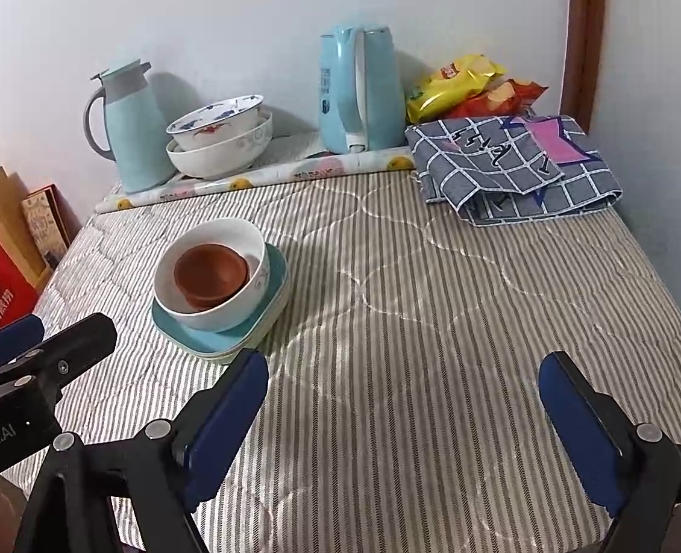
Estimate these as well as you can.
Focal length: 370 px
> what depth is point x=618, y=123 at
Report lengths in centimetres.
about 48.4 cm
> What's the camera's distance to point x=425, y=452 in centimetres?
about 26.0 cm
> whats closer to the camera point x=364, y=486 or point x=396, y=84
point x=364, y=486
